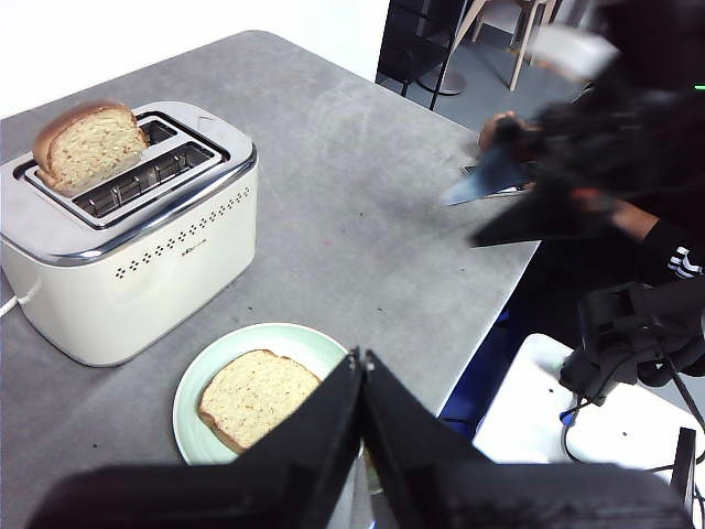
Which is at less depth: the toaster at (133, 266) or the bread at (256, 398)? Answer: the toaster
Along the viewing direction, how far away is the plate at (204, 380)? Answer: 536 millimetres
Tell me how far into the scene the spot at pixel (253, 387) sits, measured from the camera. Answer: 534 millimetres
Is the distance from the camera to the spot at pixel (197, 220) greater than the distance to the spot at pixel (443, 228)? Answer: no
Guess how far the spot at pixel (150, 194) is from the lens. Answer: 460 millimetres
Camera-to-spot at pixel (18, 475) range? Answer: 450 millimetres
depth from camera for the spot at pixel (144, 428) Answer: 498 millimetres
